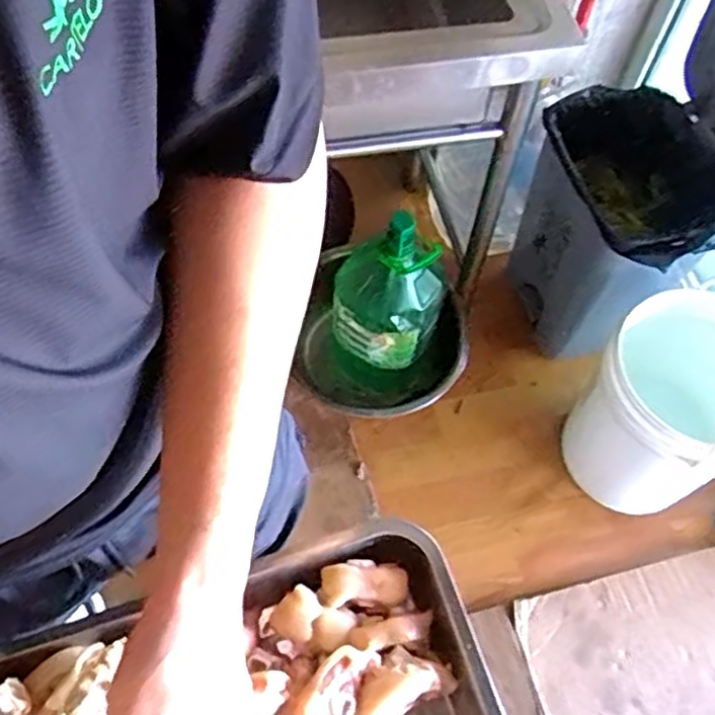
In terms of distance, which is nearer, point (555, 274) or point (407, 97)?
point (407, 97)

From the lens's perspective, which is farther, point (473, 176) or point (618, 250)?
point (473, 176)

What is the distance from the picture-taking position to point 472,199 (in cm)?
166.1

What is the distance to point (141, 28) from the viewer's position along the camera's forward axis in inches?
9.72

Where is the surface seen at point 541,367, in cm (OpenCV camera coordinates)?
(42.6, 2.0, 173.0)

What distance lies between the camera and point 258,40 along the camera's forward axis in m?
0.291

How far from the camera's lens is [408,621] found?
0.553m

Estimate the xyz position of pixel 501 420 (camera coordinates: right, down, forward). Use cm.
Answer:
(31.1, 13.5, 161.0)

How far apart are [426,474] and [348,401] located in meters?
0.221

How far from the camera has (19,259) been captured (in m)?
0.249

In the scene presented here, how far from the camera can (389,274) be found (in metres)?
1.342

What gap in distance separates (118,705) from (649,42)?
1688 millimetres

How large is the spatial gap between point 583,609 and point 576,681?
12.8 cm

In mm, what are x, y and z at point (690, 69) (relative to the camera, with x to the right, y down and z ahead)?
(642, -559, 1427)

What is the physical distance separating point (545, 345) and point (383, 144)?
0.704 meters

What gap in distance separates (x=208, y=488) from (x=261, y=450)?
0.035 metres

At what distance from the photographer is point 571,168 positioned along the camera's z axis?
1.399 m

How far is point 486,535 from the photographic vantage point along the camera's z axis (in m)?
1.483

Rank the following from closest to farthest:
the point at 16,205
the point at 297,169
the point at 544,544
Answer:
1. the point at 16,205
2. the point at 297,169
3. the point at 544,544

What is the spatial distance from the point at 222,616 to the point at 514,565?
117.5 cm

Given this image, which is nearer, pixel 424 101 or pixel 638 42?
pixel 424 101

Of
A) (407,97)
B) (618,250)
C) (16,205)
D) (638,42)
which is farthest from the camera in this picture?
(638,42)

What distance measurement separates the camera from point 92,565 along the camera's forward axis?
57.3cm
